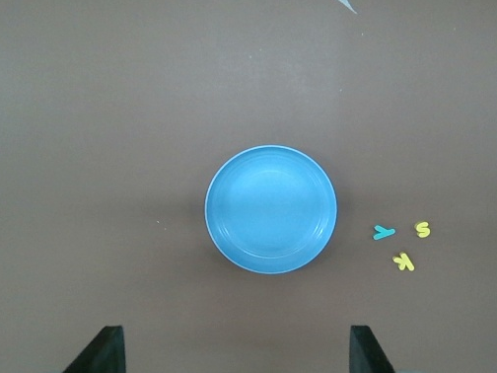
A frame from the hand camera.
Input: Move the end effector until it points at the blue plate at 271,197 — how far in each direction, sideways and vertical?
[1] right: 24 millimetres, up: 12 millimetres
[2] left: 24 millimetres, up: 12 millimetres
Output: 1
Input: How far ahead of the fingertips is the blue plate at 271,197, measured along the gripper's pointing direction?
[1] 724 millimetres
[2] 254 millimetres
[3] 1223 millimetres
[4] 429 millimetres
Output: 4
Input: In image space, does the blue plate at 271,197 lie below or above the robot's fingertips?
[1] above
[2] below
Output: 1
